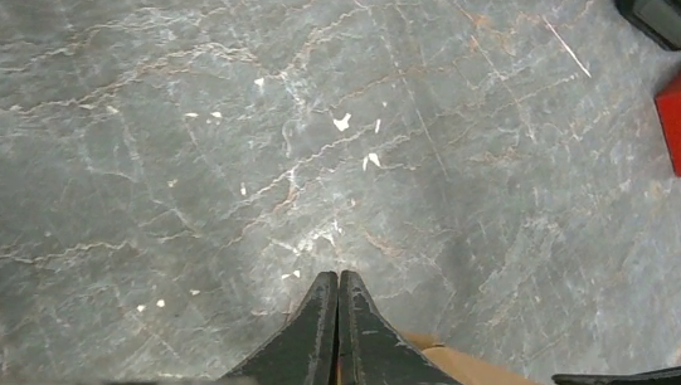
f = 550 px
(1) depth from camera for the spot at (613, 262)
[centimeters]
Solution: 41.5 centimeters
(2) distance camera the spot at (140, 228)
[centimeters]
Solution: 19.8 centimeters
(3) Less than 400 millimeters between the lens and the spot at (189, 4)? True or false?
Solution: true
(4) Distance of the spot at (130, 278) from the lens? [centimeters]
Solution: 19.3 centimeters
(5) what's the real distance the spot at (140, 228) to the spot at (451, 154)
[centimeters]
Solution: 17.9 centimeters
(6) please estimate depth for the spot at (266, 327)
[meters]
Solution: 0.224 meters
